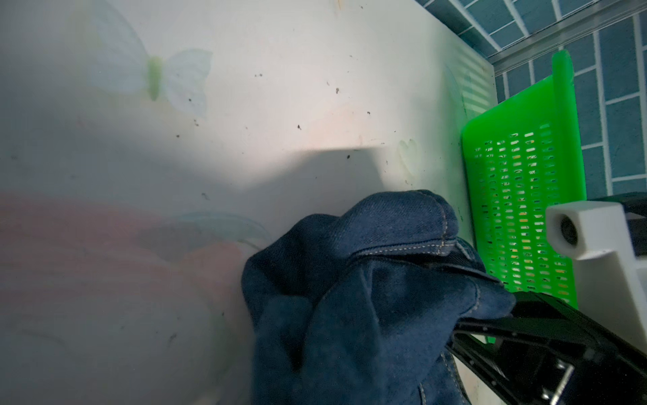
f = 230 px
The distance from the camera to the spot at pixel (203, 219) is ten centimetres.
The estimated depth of the spot at pixel (497, 269) from the camera is twenty-eight centimetres.
Measured point to point, the spot at pixel (308, 156) and the spot at pixel (276, 65) are five centimetres apart.
Relative to the camera, the spot at pixel (408, 237) sits at a depth of eleven centimetres.
The photo places the spot at pixel (308, 156) at a depth of thirteen centimetres.
In terms of distance to the camera, between the spot at pixel (493, 230) and the spot at pixel (415, 181) the larger belongs to the spot at pixel (493, 230).
